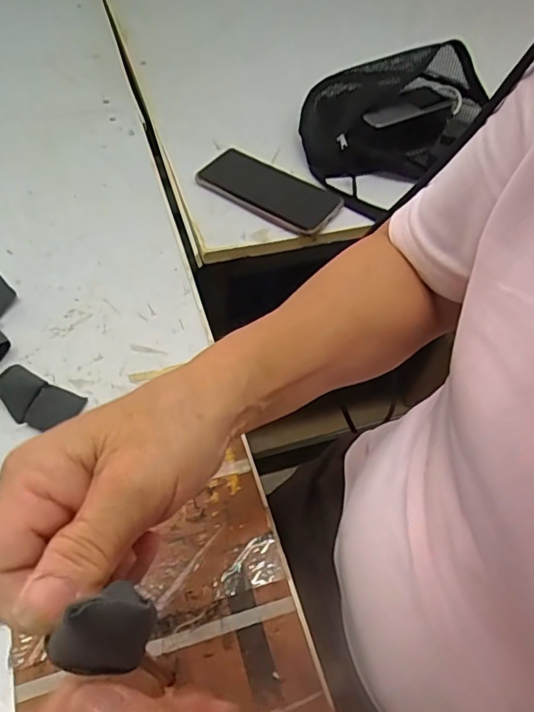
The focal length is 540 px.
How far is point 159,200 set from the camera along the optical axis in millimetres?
629

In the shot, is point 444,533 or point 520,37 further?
point 520,37

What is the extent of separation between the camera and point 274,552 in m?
0.386

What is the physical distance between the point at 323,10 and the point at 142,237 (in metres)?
0.959

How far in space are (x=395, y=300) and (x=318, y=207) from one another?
32.4cm

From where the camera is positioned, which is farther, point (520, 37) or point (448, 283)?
point (520, 37)

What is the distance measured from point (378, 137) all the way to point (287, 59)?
722 mm

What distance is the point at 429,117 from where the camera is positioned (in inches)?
26.74

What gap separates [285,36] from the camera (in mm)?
1205

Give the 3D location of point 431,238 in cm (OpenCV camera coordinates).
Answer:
(9.3, -6.7, 30.5)

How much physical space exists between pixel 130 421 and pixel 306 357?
0.349 ft

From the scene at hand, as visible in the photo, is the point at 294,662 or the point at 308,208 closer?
the point at 294,662

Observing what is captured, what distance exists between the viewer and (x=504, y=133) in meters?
0.256

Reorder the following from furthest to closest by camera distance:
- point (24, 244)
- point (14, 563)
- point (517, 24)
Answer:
point (517, 24)
point (24, 244)
point (14, 563)

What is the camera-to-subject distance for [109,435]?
0.602 feet

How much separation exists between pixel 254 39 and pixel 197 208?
739 mm

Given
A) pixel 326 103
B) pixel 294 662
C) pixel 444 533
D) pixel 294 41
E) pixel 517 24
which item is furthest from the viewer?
pixel 517 24

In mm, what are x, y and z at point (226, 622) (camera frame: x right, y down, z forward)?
(-26, 175, 353)

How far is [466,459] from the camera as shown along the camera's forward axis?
0.279m

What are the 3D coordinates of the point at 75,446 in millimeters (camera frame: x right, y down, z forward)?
(-64, 30, 181)

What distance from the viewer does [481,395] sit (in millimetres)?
265

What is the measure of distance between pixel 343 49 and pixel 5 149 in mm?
985

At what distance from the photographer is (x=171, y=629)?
0.347m
